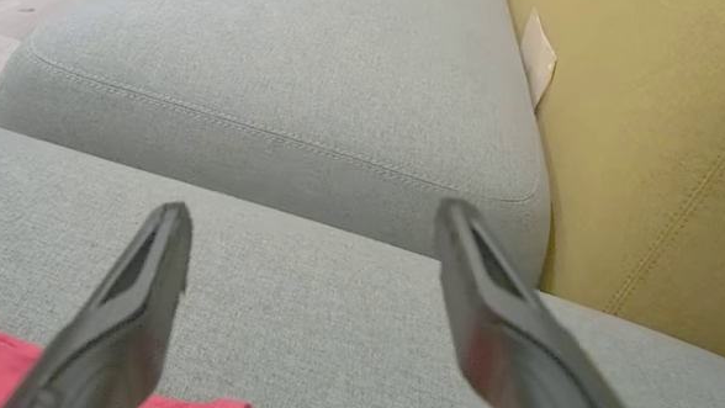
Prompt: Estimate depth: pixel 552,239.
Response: 61.6 cm

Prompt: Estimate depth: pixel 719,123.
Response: 44.4 cm

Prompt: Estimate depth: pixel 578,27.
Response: 76.0 cm

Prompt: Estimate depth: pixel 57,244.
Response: 30.3 cm

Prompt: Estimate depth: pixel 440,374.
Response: 31.6 cm

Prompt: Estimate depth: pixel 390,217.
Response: 54.8 cm

